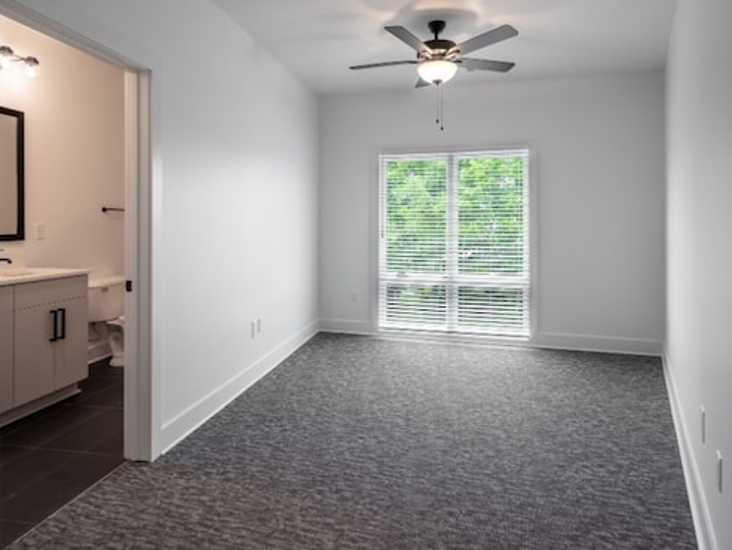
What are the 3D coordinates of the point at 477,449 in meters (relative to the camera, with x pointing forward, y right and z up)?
(3.10, 0.60, -0.94)

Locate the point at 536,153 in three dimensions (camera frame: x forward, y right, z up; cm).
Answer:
(541, 160, 113)

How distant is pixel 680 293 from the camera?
350 centimetres

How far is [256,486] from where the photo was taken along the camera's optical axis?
8.68 feet

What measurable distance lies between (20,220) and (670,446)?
4.95 meters

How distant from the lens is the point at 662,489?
262cm

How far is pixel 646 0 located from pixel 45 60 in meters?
4.63

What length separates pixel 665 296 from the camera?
4954mm

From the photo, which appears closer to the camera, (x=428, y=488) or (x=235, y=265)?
(x=428, y=488)

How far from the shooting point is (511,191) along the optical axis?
5532 millimetres

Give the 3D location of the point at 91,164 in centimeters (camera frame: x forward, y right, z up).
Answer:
(504, -241, 97)

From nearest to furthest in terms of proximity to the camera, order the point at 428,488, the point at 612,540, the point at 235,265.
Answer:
the point at 612,540 < the point at 428,488 < the point at 235,265

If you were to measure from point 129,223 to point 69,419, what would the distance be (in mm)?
1499

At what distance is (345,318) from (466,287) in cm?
132

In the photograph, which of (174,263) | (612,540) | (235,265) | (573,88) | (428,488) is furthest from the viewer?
(573,88)

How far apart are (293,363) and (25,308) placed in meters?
2.09

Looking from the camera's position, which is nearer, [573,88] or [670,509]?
[670,509]

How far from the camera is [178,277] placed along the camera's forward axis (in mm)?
3221

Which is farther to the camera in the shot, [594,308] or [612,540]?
[594,308]

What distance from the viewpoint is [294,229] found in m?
5.35

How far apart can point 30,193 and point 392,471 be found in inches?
156

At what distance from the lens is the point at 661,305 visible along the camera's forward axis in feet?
16.9

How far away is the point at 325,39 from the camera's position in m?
4.24
